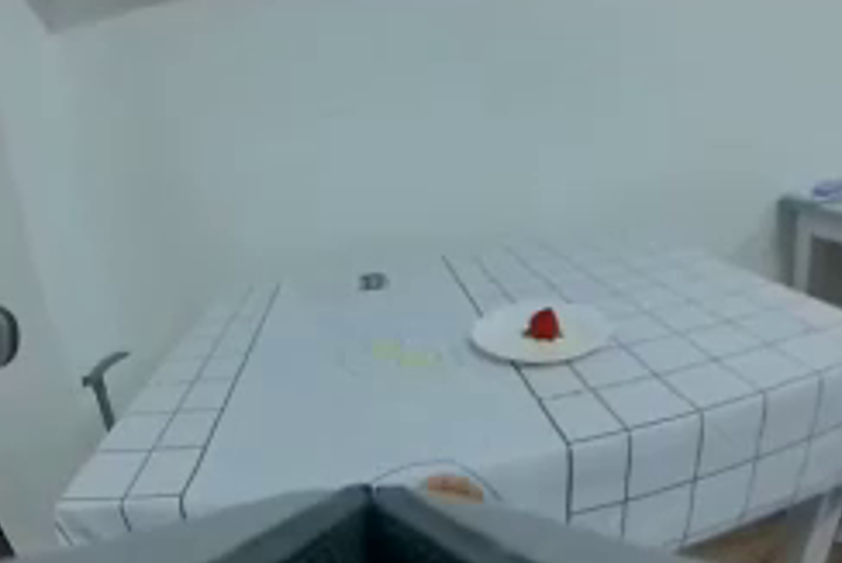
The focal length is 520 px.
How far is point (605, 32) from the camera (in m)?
0.872
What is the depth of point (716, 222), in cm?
96.1
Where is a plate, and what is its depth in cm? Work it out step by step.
Position in the image: (498, 336)
Edges: (471, 333), (609, 333)
Span in the image = 609 - 471 = 138 px
Physical span ≈ 15.3 cm
Distance from the camera = focal length · physical span / span in the image = 520 · 15.3 / 138 = 57.7 cm
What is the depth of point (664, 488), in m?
0.371
